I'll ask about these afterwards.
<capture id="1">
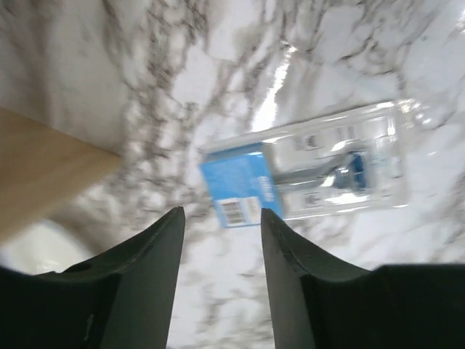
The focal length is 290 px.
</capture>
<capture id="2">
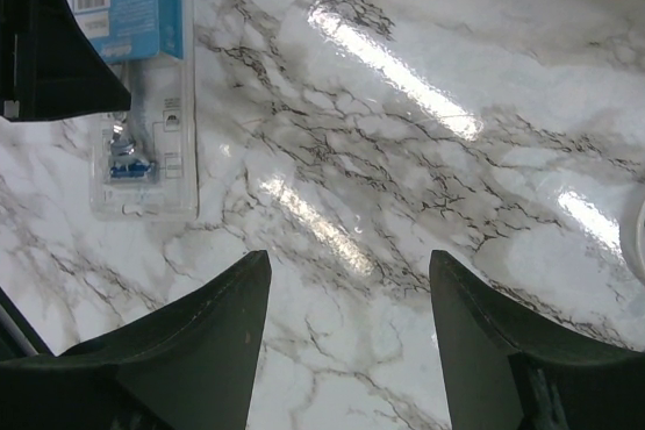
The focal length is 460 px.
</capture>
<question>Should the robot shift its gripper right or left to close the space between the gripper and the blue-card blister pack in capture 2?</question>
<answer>left</answer>
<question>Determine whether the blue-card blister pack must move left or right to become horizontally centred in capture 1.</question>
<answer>left</answer>
